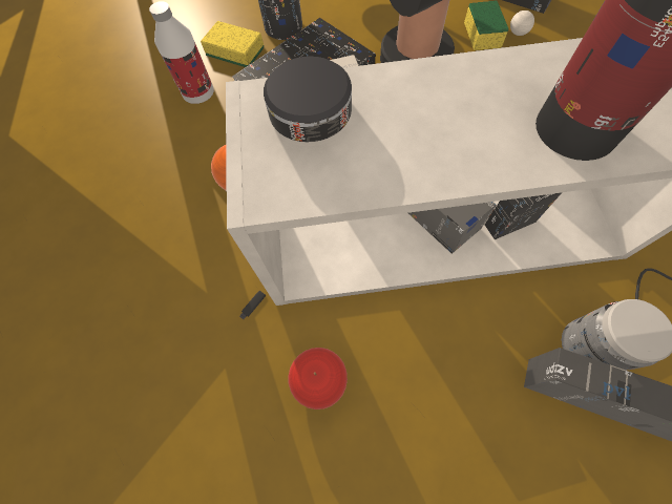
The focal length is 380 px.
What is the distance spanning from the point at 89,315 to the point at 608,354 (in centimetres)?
68.5

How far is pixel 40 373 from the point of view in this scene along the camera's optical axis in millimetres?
536

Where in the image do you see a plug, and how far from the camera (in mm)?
(252,305), 559 mm

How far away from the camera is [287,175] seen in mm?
365

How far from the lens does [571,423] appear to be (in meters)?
0.48

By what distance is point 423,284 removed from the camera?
55.9 cm

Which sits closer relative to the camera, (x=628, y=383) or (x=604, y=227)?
(x=628, y=383)

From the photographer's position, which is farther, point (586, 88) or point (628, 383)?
point (628, 383)

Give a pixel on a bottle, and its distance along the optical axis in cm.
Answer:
[181, 55], 64.3 cm

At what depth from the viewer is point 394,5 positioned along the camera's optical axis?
639 millimetres

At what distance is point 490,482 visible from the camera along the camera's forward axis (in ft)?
1.51

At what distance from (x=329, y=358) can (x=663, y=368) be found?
1.443 feet

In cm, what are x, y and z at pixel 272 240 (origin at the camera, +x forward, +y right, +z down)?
(50.9, -8.4, -1.5)

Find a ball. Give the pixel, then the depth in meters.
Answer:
(522, 22), 0.740 meters

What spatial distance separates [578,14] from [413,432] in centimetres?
87.8

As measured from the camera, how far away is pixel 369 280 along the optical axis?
0.56m

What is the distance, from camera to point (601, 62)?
0.934ft

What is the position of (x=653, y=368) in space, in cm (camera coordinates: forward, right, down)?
(50.5, 41.7, 15.2)

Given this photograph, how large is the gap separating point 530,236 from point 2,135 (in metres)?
0.95

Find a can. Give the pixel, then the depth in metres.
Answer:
(309, 99), 0.357 metres

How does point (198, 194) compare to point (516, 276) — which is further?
point (198, 194)
